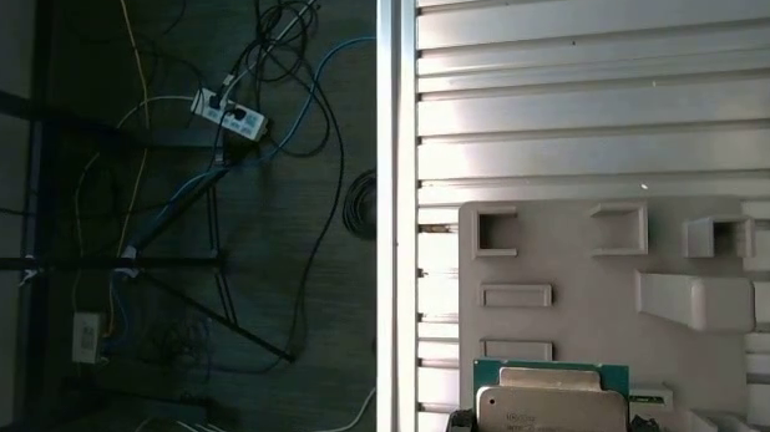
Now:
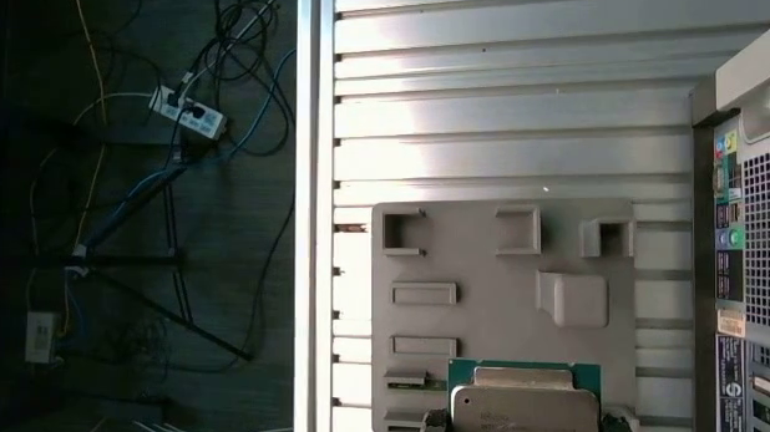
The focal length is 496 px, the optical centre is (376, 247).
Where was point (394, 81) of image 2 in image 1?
[478, 77]
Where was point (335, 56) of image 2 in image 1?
[417, 52]
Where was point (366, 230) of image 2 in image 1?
[452, 231]
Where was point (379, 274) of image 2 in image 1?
[466, 276]
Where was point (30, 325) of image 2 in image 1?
[76, 326]
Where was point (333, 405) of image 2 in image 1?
[417, 410]
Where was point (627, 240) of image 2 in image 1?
[743, 240]
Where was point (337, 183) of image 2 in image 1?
[419, 182]
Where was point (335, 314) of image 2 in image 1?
[419, 316]
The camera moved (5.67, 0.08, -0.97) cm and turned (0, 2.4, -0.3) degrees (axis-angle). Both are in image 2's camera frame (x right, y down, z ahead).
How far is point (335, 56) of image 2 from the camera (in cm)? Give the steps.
In image 1: (417, 52)
Lens distortion: small
Without the rotation = (417, 52) rotated by (0, -2.4, 0.3) degrees = (397, 53)
Disparity in x = 397 - 335 = 62 px
Pixels from centre = 397 - 376 = 21 px
Depth = (focal length * move right - pixels from centre * move ahead) / disparity = (496 * 5.67 - 21 * (-0.97)) / 62 = (2812.32 - (-20.37)) / 62 = 2832.69 / 62 = 45.7 cm
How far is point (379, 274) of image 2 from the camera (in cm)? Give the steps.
In image 1: (466, 276)
Lens distortion: small
Without the rotation = (466, 276) rotated by (0, -2.4, 0.3) degrees = (445, 276)
Disparity in x = 445 - 379 = 66 px
Pixels from centre = 445 - 376 = 69 px
Depth = (focal length * move right - pixels from centre * move ahead) / disparity = (496 * 5.67 - 69 * (-0.97)) / 66 = (2812.32 - (-66.93)) / 66 = 2879.25 / 66 = 43.6 cm
